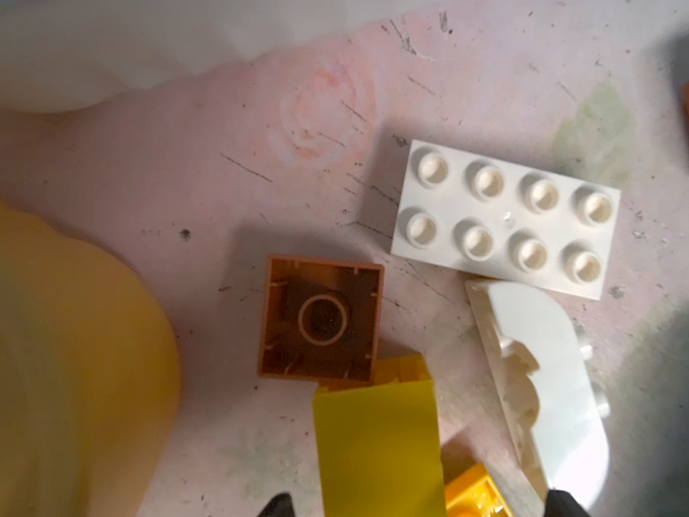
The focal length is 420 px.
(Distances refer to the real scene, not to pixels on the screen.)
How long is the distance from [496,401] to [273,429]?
0.074 metres

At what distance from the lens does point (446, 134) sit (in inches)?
5.29

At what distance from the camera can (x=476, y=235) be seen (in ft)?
0.378

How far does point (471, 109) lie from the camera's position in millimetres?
133

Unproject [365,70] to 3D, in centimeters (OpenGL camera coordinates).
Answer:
(0.8, 5.6, -13.7)

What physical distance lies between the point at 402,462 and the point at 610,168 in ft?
0.360

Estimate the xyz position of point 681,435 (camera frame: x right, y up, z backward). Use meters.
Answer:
(0.117, -0.058, -0.127)

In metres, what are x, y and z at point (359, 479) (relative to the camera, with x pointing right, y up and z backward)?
(0.005, -0.053, -0.108)

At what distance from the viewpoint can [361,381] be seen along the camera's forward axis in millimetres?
116

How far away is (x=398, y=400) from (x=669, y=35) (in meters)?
0.144

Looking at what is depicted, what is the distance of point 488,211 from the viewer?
4.55 inches

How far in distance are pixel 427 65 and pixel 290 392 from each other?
0.355ft

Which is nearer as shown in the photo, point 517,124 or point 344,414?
point 344,414

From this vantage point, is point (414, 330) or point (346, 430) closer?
point (346, 430)

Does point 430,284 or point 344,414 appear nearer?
point 344,414

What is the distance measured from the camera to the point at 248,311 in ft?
0.464

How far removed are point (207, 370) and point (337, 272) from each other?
0.053 meters

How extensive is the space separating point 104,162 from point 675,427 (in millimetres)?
204

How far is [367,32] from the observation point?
13.6 cm

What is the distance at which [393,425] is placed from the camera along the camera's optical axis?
107 millimetres

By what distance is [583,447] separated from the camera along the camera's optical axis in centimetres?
10.2
